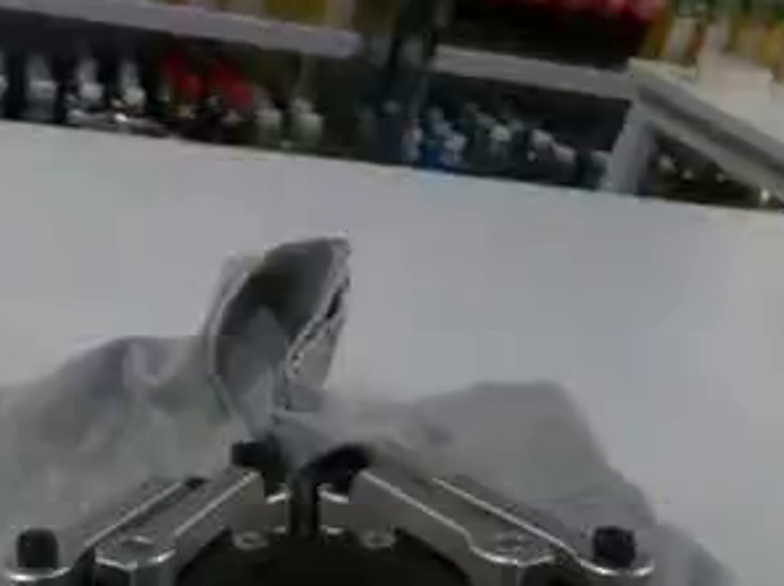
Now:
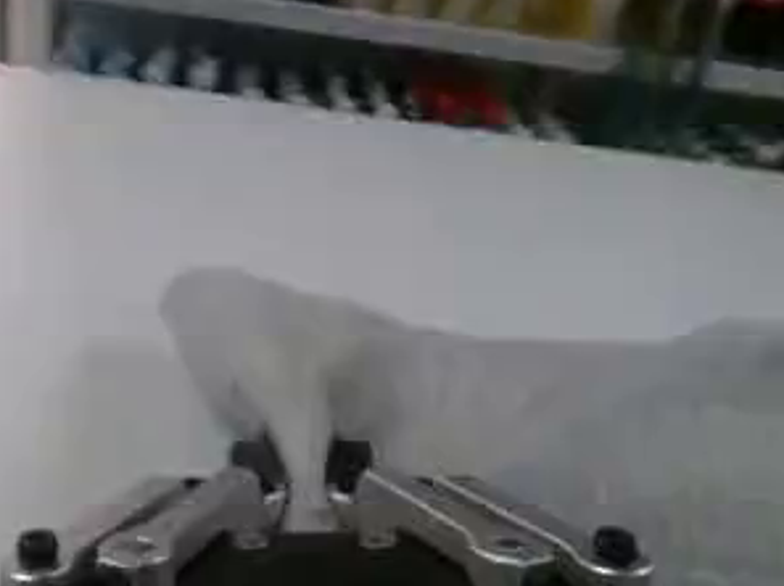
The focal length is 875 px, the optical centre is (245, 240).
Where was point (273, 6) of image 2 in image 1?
out of view
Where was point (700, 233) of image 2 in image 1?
[298, 237]
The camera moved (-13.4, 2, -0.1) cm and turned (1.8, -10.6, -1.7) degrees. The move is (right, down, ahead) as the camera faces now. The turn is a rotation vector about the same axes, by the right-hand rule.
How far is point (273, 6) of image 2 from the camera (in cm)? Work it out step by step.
Same point in image 1: out of view, so can't triangulate
Estimated depth ≈ 125.3 cm
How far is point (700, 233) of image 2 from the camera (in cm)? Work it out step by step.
Same point in image 1: (298, 237)
Lens distortion: small
Corrected for the turn = (298, 237) rotated by (-1.8, 10.6, 1.7) degrees = (464, 269)
Parallax in x = 464 - 700 = -236 px
Pixels from centre = 464 - 245 = 219 px
Depth = (focal length · move right - pixels from centre · move ahead) / parallax = (875 · (-13.4) - 219 · (-0.1)) / (-236) = (-11725 - (-21.9)) / (-236) = -11703.1 / (-236) = 49.6 cm
